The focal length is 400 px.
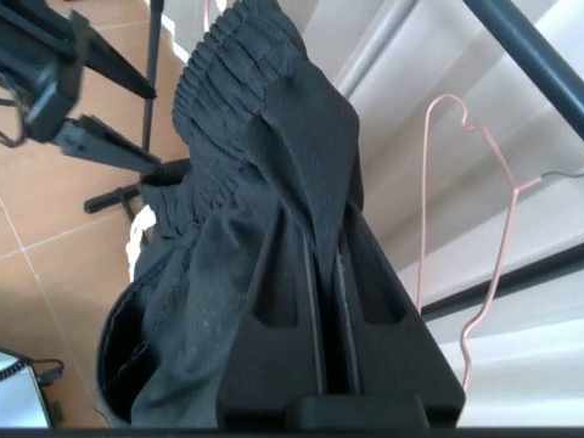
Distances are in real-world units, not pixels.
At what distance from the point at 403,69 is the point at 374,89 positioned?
0.319 ft

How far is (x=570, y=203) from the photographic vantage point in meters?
0.693

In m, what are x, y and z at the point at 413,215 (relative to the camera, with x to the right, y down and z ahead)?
(0.328, -0.008, 1.057)

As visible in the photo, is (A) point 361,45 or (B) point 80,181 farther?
(B) point 80,181

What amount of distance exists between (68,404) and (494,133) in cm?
126.6

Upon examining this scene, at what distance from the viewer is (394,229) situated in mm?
1136

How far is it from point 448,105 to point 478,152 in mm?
119

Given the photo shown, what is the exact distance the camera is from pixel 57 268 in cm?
120.2

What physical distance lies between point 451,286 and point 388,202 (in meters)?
0.277

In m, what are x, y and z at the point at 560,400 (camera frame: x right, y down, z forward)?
(0.605, 0.410, 0.869)

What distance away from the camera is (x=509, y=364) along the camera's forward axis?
950mm

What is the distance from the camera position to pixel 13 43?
0.937 feet

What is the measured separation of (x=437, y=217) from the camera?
3.201 feet

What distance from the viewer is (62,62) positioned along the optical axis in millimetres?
307

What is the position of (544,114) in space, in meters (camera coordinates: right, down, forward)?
(0.446, -0.183, 0.684)

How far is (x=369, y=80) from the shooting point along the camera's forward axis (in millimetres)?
955

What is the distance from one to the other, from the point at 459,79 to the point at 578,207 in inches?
12.72

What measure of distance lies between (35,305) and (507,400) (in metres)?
1.346

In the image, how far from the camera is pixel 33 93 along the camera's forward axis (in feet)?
0.986

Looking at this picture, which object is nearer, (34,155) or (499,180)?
(499,180)

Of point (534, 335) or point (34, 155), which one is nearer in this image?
point (534, 335)
